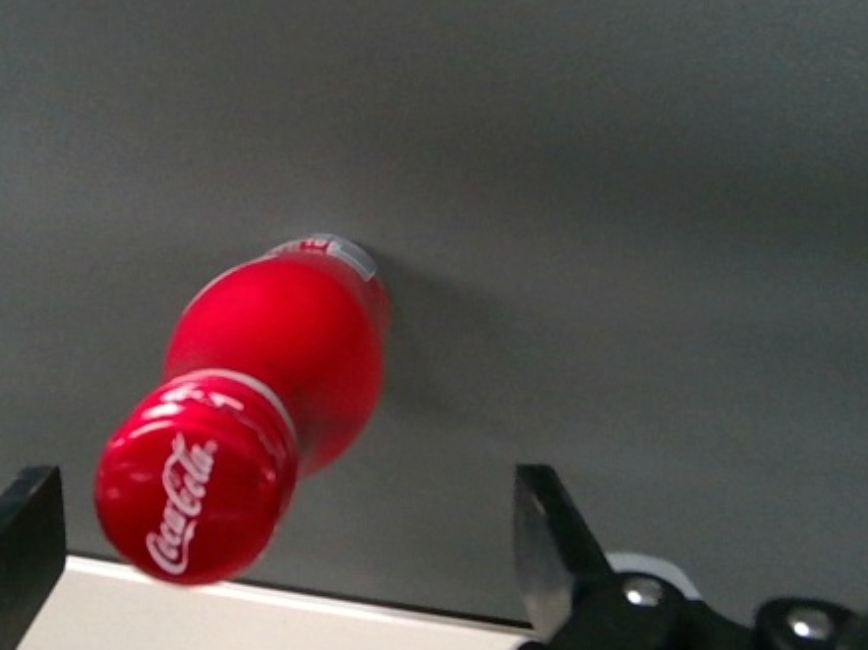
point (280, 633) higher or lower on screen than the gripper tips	Lower
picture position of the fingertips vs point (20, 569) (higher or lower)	Higher
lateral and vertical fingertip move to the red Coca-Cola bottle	Right 2 millimetres; up 27 millimetres
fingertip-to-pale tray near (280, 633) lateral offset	Left 10 millimetres
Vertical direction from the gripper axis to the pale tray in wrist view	Down
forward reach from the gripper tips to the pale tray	127 millimetres
